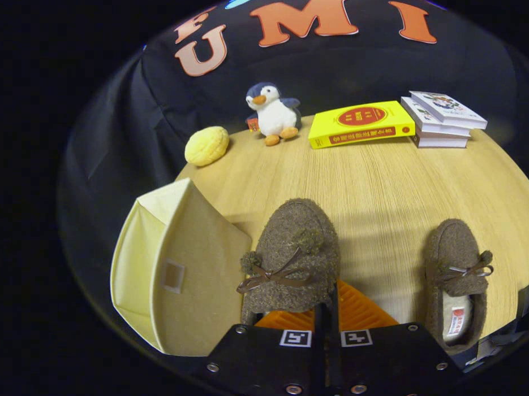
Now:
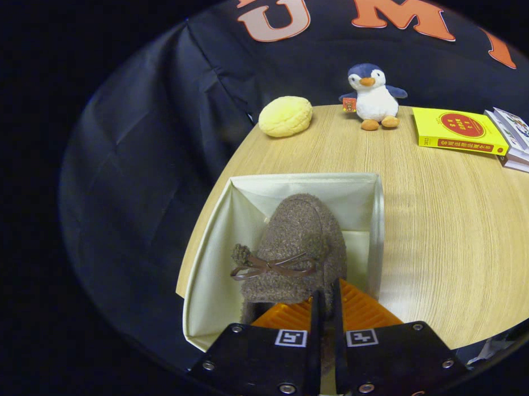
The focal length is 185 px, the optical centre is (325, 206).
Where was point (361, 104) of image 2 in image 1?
[261, 122]
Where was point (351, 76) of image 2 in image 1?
[246, 98]
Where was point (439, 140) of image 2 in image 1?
[330, 138]
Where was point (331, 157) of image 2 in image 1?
[233, 176]
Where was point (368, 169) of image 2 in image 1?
[258, 181]
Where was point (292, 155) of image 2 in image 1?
[208, 179]
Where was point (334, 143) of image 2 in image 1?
[239, 163]
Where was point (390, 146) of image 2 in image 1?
[285, 155]
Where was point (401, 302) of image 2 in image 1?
hidden
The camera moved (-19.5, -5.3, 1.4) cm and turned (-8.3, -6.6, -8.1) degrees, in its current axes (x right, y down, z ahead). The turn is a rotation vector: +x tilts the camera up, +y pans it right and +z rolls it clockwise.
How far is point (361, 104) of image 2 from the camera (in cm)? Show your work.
Same point in image 1: (261, 122)
Lens distortion: too large to triangulate
Estimated depth ≈ 44.0 cm
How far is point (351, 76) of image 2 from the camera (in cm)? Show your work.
Same point in image 1: (246, 98)
Lens distortion: too large to triangulate
Estimated depth ≈ 37.0 cm
